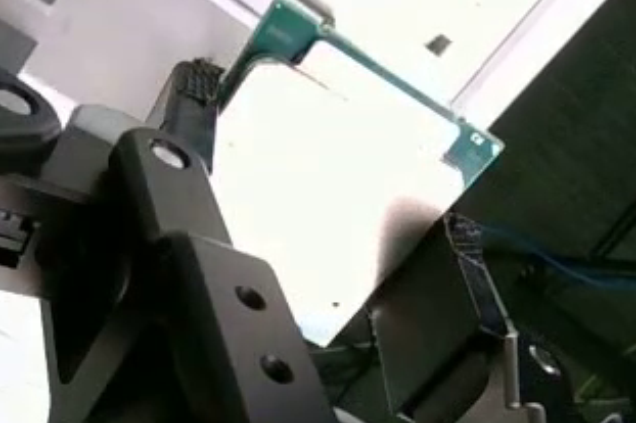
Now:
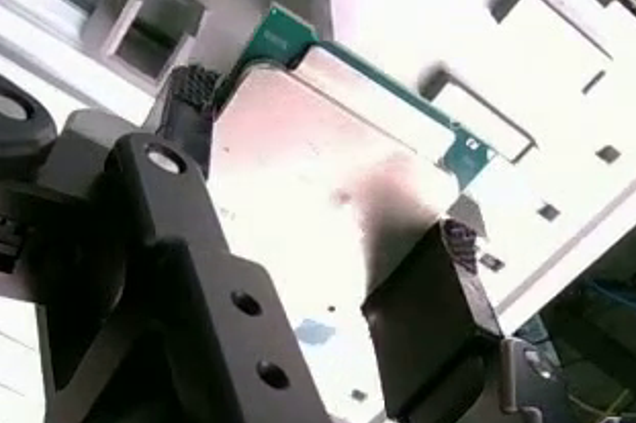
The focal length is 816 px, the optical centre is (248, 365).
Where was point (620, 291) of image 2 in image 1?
[580, 267]
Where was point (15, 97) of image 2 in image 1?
on the gripper
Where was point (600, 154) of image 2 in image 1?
[429, 39]
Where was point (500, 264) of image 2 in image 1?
hidden
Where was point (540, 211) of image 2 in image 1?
hidden
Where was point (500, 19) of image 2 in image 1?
out of view
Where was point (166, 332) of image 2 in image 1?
on the gripper
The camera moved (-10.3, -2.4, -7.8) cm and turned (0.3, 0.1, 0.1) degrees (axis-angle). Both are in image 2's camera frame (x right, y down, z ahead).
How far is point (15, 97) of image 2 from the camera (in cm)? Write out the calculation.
Match in image 1: it moves with the camera, so can't triangulate
Estimated depth ≈ 11.0 cm
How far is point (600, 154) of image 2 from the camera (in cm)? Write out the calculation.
Match in image 1: (429, 39)
Lens distortion: small
Corrected for the turn = (429, 39) rotated by (-0.3, -0.1, -0.1) degrees = (427, 44)
Disparity in x = 427 - 600 = -173 px
Pixels from centre = 427 - 248 = 179 px
Depth = (focal length × move right - pixels from centre × move ahead) / disparity = (816 × (-10.3) - 179 × (-7.8)) / (-173) = (-8404.8 - (-1396.2)) / (-173) = -7008.6 / (-173) = 40.5 cm
